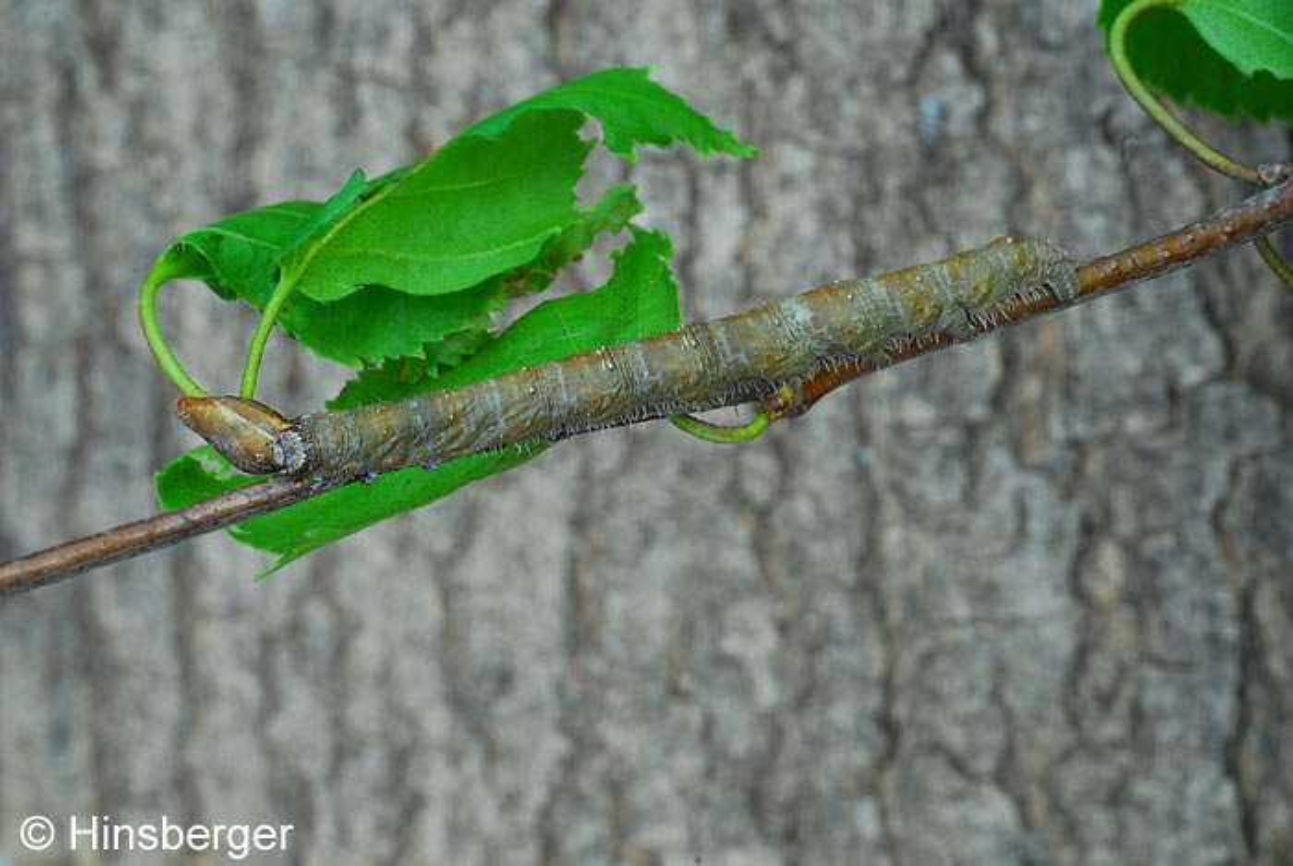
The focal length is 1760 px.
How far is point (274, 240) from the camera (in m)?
0.124
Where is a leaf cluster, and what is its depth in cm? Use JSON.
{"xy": [444, 279], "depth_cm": 12.6}
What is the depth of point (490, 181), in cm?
12.8
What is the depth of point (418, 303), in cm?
12.7
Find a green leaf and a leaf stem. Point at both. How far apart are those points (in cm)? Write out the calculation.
Green leaf: pixel (512, 349), depth ≈ 13.0 cm
Leaf stem: pixel (154, 325), depth ≈ 12.0 cm
Offset in the image plane ≈ 2.4 cm
Depth offset = 13.0 - 12.0 = 1.0 cm
Straight-line distance = √(offset in the image plane² + depth offset²) = √(2.4² + 1.0²) = 2.6 cm
